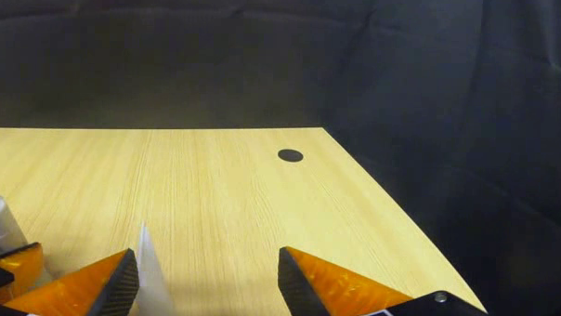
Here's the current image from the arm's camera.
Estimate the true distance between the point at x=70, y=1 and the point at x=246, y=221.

Roughly 55.5 centimetres in a straight line.

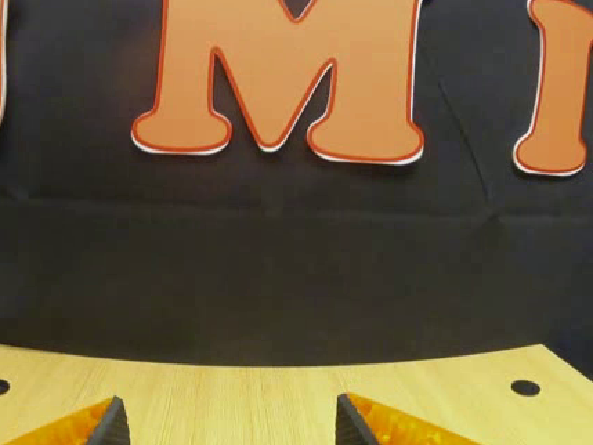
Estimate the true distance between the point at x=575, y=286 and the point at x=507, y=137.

Roughly 35.4 centimetres in a straight line.

